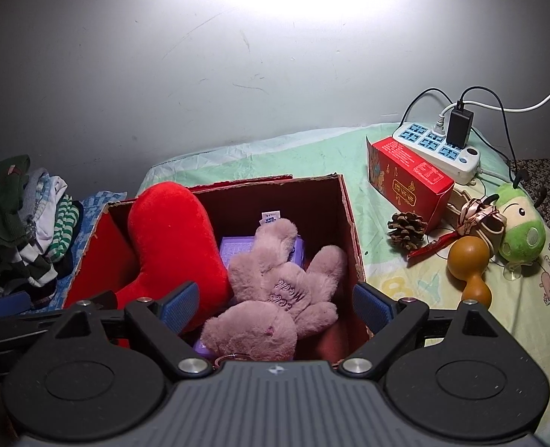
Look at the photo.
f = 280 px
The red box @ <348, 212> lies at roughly 0.24 m from the camera.
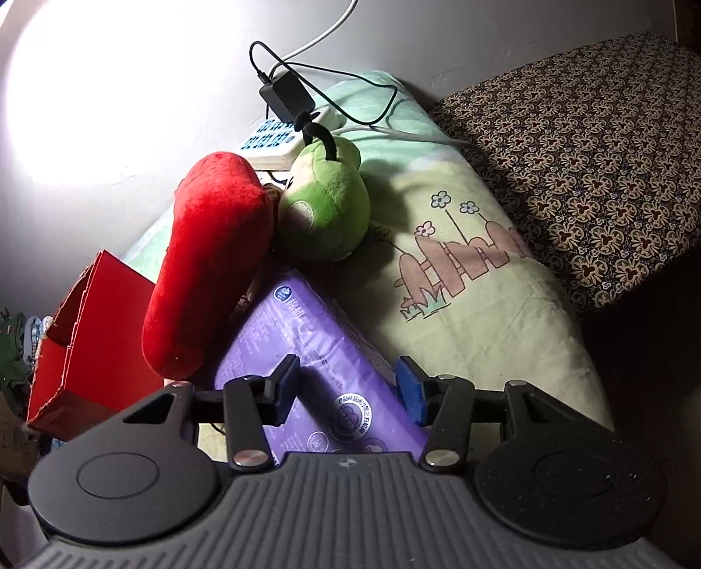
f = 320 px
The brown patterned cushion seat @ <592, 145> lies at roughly 0.33 m from the camera.
